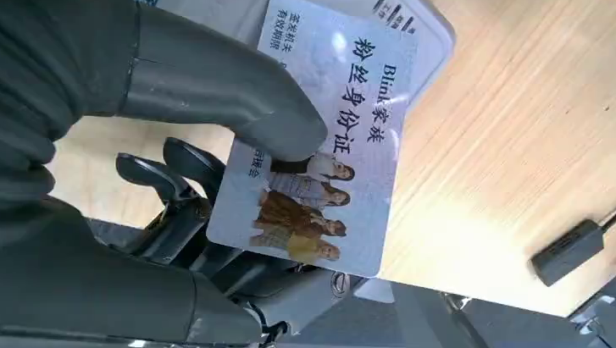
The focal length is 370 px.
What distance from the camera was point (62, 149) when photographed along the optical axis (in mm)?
152

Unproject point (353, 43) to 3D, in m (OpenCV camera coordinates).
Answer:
(0.017, -0.048, 0.132)

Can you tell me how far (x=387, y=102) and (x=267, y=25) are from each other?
1.97 inches

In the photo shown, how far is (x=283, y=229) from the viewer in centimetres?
11.8

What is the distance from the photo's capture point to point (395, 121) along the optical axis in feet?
0.423

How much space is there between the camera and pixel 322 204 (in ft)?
0.397

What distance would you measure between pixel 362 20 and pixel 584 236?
1.163ft

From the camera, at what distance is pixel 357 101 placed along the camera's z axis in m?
0.128

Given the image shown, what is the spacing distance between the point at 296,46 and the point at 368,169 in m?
0.050

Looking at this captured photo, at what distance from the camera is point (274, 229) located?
11.8 centimetres

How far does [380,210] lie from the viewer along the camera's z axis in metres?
0.123

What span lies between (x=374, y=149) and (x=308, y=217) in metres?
0.033

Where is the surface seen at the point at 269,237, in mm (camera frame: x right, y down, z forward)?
(-12, 20, 118)

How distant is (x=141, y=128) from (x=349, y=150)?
3.62 inches

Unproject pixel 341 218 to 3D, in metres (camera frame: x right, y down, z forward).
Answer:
(0.011, 0.014, 0.121)

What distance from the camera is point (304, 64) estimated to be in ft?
0.420

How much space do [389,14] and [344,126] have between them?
0.050 metres

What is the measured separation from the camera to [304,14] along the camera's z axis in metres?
0.130
